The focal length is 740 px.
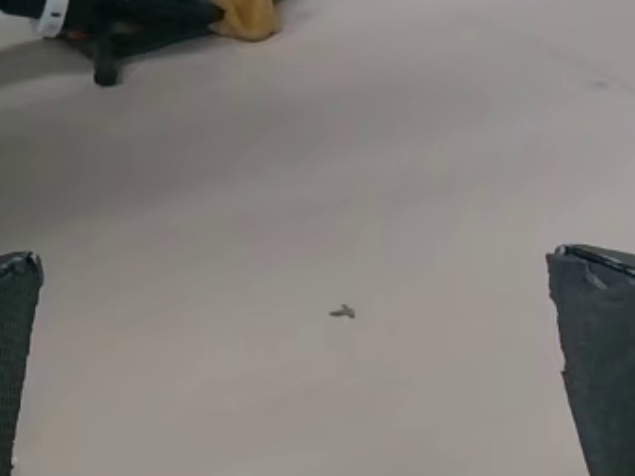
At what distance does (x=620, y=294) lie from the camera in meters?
0.088

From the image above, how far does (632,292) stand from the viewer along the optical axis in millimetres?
86

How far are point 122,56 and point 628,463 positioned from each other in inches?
15.72

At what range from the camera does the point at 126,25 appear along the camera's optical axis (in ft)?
1.412

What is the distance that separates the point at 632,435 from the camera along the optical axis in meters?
0.084

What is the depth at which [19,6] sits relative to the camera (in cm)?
38.9

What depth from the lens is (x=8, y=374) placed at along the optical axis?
0.279ft

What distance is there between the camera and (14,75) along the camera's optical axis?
0.424m

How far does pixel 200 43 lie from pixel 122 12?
5.4cm

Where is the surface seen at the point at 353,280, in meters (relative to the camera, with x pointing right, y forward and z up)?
(0.012, 0.250, -0.014)

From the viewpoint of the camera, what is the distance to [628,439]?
0.279 ft

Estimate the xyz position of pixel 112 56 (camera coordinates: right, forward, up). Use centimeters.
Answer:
(-11.9, 41.3, 10.6)

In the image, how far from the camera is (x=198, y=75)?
40.8 centimetres

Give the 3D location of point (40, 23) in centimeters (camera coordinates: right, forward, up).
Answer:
(-15.8, 39.8, 12.3)
